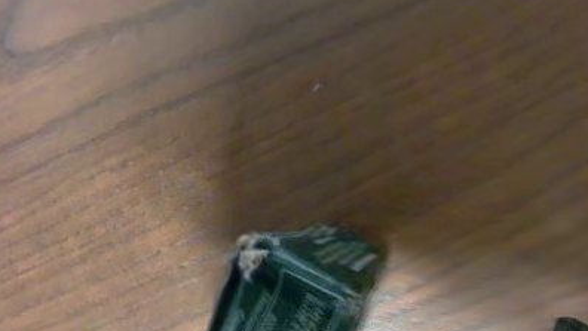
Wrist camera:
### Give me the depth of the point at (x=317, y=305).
91 mm

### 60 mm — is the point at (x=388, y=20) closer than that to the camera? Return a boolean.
False

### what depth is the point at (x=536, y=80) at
141 mm

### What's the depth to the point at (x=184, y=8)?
168 mm

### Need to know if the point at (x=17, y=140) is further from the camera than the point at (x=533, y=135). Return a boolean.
True

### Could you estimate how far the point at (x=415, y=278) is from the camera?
145 mm

